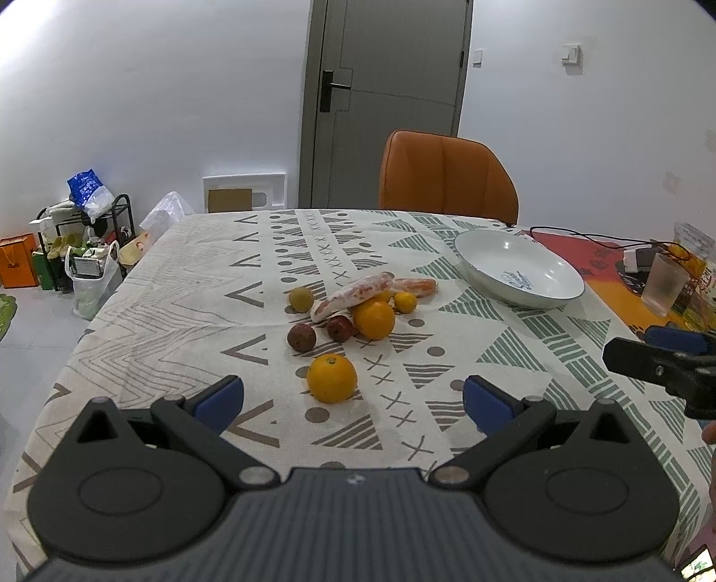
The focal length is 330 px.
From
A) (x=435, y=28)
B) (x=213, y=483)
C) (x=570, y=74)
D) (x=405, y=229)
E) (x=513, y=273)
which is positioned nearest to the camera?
(x=213, y=483)

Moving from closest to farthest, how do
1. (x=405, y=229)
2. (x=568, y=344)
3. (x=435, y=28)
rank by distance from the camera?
(x=568, y=344), (x=405, y=229), (x=435, y=28)

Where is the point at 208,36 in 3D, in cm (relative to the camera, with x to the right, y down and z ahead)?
(-74.5, -133.1, 116.5)

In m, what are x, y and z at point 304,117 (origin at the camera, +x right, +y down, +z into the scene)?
(-0.267, -0.946, 1.537)

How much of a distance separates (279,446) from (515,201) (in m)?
0.982

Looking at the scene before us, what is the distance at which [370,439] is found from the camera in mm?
225

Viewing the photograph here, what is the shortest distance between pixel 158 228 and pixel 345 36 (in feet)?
4.520

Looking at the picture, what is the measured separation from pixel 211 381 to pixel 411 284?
0.793 feet

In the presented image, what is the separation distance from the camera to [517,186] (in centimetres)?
131.1

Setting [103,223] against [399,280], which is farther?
[103,223]

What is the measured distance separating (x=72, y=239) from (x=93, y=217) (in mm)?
310

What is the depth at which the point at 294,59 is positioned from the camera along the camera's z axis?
4.446 feet

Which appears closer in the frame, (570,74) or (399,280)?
(399,280)

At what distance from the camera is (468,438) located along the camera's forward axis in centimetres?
22.8

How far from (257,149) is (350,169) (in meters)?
0.520

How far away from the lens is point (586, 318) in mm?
391

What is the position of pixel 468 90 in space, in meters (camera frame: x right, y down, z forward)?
(0.639, -1.172, 1.531)

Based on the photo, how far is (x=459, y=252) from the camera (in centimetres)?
44.3

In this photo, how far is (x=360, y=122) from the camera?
63.36 inches

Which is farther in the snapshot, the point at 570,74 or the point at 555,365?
the point at 570,74

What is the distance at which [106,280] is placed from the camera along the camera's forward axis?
129.6cm

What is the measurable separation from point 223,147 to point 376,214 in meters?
1.322

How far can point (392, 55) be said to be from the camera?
55.98 inches
